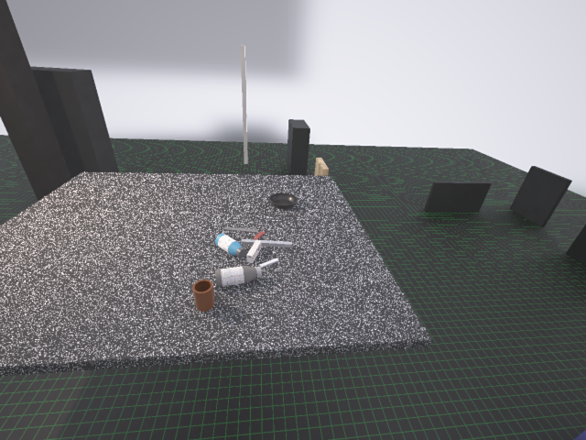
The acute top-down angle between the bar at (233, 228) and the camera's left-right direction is 4°.
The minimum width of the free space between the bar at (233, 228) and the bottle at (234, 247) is 7.4 cm.
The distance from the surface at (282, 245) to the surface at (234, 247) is 16.2 cm.
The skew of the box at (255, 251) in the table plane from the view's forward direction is 11°.
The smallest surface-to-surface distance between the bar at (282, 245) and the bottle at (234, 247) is 2.6 cm.
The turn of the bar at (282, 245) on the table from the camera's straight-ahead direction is 89°.
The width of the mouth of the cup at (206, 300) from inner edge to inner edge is 3.8 cm.
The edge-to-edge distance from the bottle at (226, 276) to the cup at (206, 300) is 2.9 cm.
